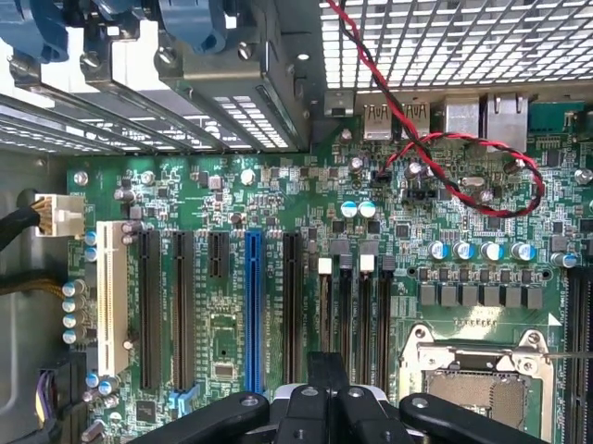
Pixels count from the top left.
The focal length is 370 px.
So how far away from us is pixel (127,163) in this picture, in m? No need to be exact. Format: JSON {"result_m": 0.21}
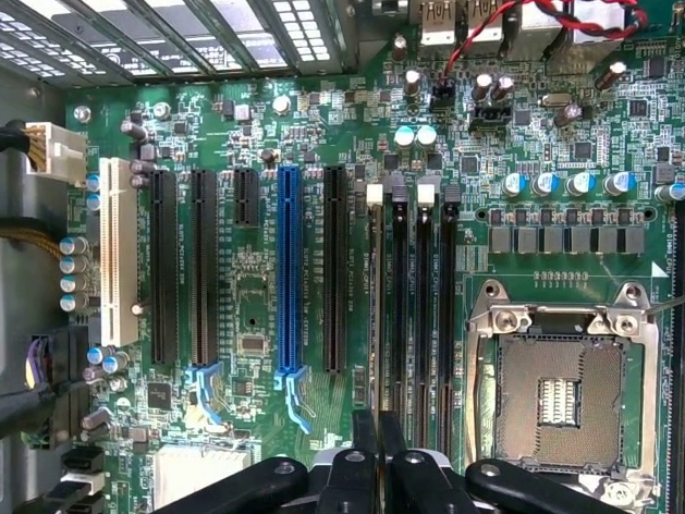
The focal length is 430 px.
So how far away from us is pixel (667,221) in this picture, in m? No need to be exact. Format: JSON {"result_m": 0.17}
